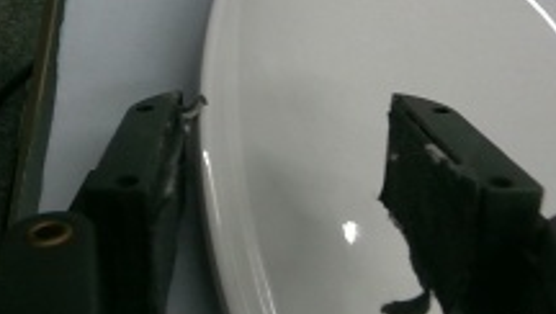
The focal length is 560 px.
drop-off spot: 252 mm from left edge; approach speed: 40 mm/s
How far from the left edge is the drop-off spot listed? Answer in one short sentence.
The drop-off spot is listed as 252 mm from the left edge.
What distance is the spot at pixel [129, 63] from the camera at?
0.111 m
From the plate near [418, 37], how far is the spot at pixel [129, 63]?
0.093 m
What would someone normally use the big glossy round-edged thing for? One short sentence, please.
It is normally used for serving or holding food.
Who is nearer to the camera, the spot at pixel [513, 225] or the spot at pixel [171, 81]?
The spot at pixel [513, 225]
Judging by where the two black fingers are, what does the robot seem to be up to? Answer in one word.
Grasping
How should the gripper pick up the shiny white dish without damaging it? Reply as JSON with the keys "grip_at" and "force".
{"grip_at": "rim", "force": "gentle"}
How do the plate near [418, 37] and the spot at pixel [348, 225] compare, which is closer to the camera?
The spot at pixel [348, 225]
